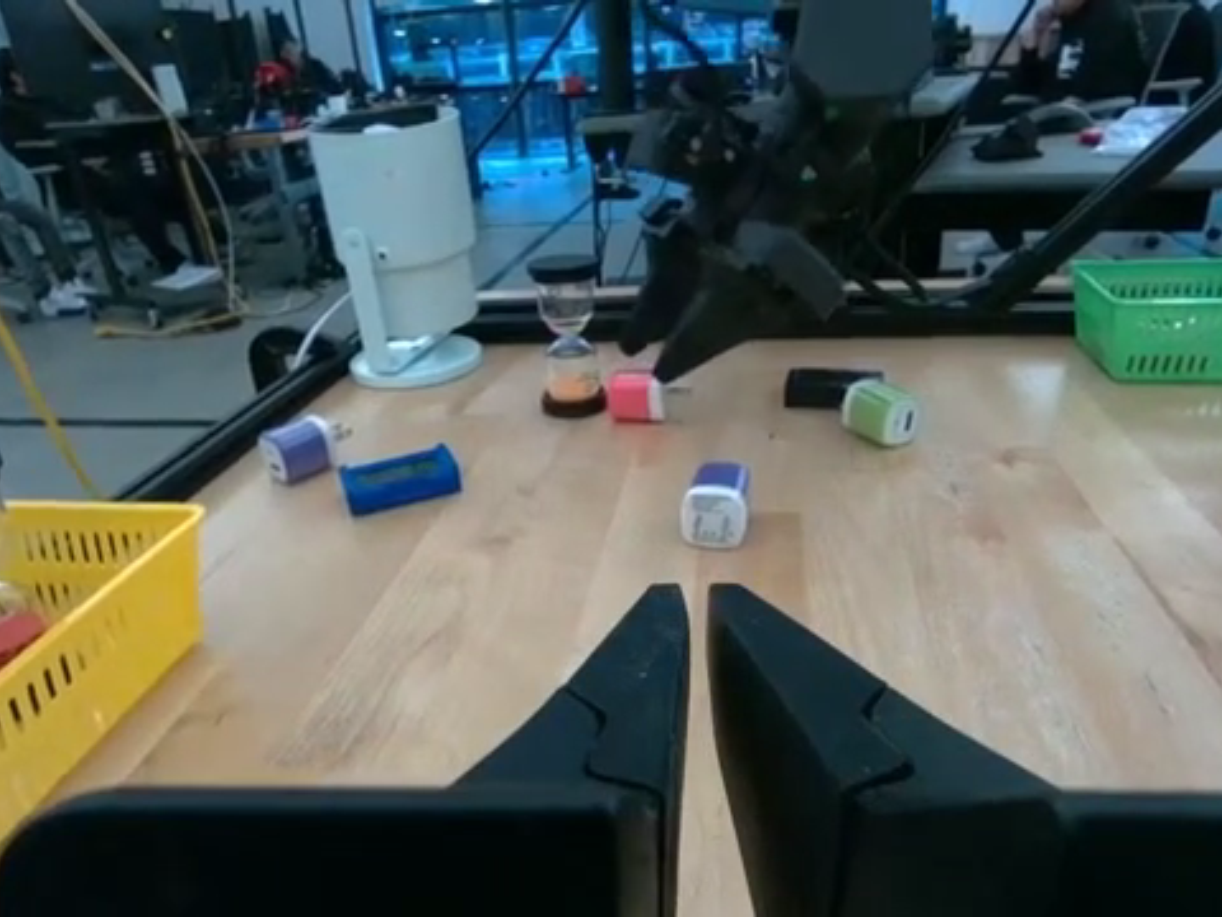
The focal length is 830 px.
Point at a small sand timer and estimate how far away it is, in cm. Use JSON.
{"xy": [563, 271], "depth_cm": 51.8}
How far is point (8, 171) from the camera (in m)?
3.712
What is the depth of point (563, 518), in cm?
42.5
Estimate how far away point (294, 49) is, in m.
4.166
